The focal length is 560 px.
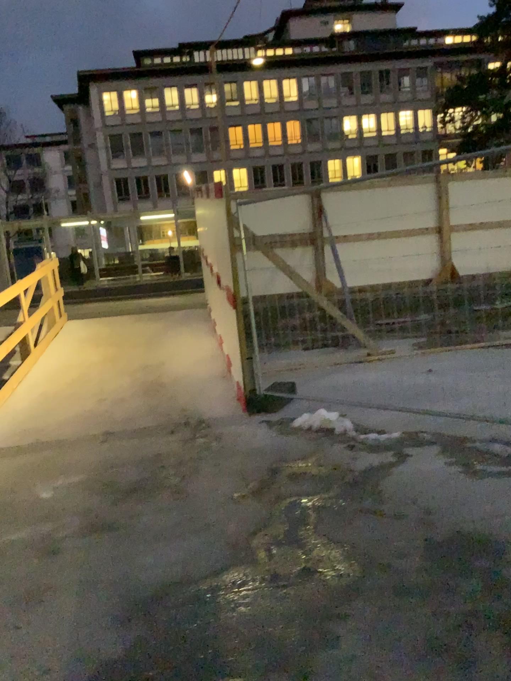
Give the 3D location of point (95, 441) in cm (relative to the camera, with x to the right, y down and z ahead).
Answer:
(-136, 94, 485)

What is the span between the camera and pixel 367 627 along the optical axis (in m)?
2.20

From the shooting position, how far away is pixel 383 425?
4500 mm

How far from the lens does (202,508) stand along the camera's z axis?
3.42 metres

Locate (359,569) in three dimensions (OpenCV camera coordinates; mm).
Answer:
(484, 1090, 2598)

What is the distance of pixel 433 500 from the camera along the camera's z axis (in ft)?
10.5

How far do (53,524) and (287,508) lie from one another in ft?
4.62

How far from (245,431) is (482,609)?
107 inches

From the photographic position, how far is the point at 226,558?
111 inches

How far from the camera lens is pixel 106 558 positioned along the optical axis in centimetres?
292

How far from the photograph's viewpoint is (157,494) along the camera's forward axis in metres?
3.67

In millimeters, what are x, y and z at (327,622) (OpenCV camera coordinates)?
(293, 1163, 2262)

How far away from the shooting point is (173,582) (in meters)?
2.66

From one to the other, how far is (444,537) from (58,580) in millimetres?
1908

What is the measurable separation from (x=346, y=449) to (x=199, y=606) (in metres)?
1.94

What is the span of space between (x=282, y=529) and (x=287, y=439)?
1.46 metres

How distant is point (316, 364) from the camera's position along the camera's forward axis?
4.97 m
